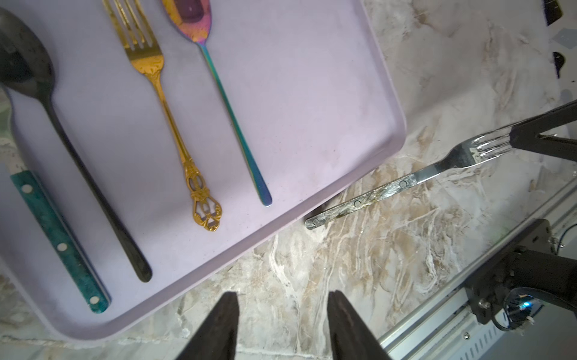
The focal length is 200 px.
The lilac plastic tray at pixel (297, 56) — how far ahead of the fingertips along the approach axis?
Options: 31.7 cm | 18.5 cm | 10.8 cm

18.5 cm

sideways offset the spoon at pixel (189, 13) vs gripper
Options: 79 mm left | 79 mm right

79 mm left

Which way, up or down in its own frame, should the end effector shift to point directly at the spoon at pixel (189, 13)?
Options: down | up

up

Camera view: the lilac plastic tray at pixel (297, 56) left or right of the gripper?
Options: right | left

right

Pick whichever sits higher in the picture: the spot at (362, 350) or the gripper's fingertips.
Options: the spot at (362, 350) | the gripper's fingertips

the gripper's fingertips

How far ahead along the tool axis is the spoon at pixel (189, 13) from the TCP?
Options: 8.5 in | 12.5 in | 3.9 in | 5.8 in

5.8 in

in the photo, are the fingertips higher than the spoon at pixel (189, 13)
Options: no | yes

no

